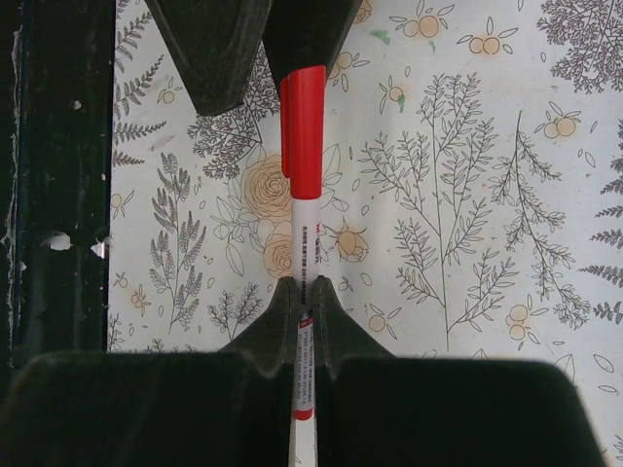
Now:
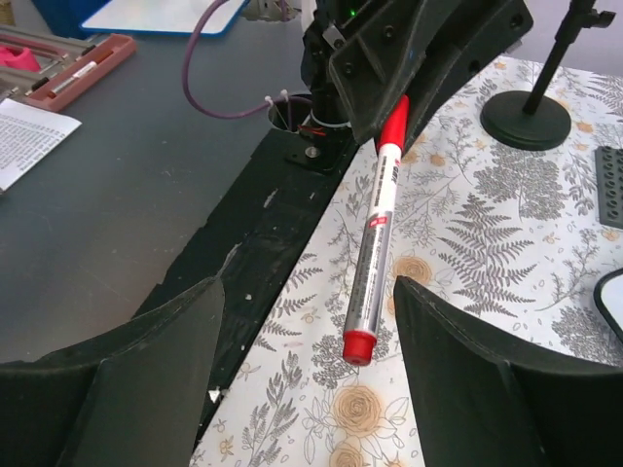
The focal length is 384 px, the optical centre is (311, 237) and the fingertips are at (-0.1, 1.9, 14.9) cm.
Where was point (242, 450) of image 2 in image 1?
[159, 295]
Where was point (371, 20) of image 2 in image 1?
out of view
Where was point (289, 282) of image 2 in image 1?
[118, 55]
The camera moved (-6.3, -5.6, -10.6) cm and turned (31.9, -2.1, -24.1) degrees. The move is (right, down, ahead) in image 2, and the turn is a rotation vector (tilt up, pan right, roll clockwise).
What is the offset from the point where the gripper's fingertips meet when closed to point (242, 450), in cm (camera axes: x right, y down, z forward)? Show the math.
In image 1: (159, 295)
Lens distortion: small
With the camera's turn undone = (159, 295) rotated by (-31.9, 2.1, 24.1) degrees = (80, 461)
Shift in x = 80 - 242 = -162 px
Pixels from centre = 80 - 311 = -231 px
Depth = (focal length * move right - pixels from centre * move ahead) / shift = (384 * (-6.3) - (-231) * (-10.6)) / (-162) = (-2419.2 - 2448.6) / (-162) = -4867.8 / (-162) = 30.0 cm
Right of the camera ~ -5.5 cm
Down from the camera ~ 16.8 cm
Offset = (right, down, depth) - fingertips = (-5.5, 16.8, 30.0) - (-0.1, 1.9, 14.9) = (-5.4, 14.9, 15.1) cm
Between the fingers? no
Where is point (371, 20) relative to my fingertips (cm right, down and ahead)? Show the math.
In image 1: out of view, so can't triangulate
Estimated depth ~ 21.7 cm
Right of the camera = (x - centre x) * depth / focal length = (371 - 311) * 21.7 / 384 = 3.4 cm
Down from the camera = (y - centre y) * depth / focal length = (20 - 237) * 21.7 / 384 = -12.3 cm
Offset = (right, down, depth) - fingertips = (3.4, -12.3, 21.7) - (-0.1, 1.9, 14.9) = (3.5, -14.2, 6.8) cm
Between the fingers? no
